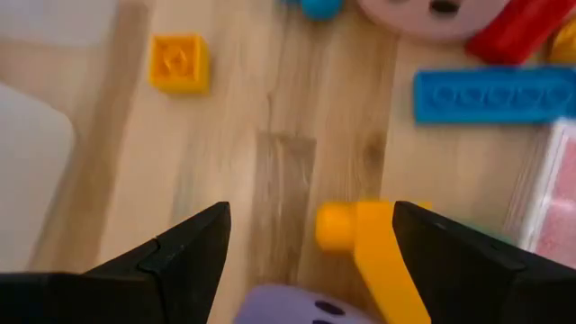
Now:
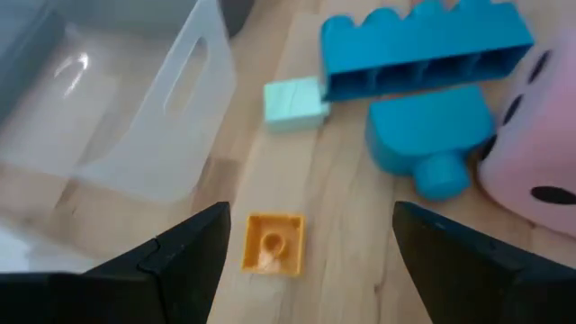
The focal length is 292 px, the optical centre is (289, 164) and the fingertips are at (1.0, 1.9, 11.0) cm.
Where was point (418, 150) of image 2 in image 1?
out of view
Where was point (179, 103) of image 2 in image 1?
out of view
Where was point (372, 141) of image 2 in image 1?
out of view
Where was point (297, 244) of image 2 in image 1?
[197, 60]
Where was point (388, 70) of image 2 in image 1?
out of view
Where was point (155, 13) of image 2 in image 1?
out of view
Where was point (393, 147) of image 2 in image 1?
out of view
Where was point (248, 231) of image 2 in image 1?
[154, 51]
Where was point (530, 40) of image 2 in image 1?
out of view
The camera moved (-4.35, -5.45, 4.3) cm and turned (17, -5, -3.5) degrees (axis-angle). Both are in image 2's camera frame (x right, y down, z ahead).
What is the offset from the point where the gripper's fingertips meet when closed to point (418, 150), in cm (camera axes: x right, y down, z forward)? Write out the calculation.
In image 1: out of view, so can't triangulate
Depth ≈ 15.8 cm
Right of the camera = (x - centre x) · depth / focal length = (418 - 289) · 15.8 / 292 = 7.0 cm
Down from the camera = (y - centre y) · depth / focal length = (150 - 164) · 15.8 / 292 = -0.8 cm
Offset = (right, down, depth) - fingertips = (7.0, -0.8, 15.8) - (1.0, 1.9, 11.0) = (6.0, -2.7, 4.8) cm
If I closed now, would that point be between the fingertips? no
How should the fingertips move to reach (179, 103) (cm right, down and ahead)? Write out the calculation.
In image 1: out of view, so can't triangulate
Depth ≈ 16.1 cm
Right of the camera = (x - centre x) · depth / focal length = (179 - 289) · 16.1 / 292 = -6.1 cm
Down from the camera = (y - centre y) · depth / focal length = (103 - 164) · 16.1 / 292 = -3.4 cm
Offset = (right, down, depth) - fingertips = (-6.1, -3.4, 16.1) - (1.0, 1.9, 11.0) = (-7.1, -5.3, 5.1) cm
If I closed now, would that point be between the fingertips? no
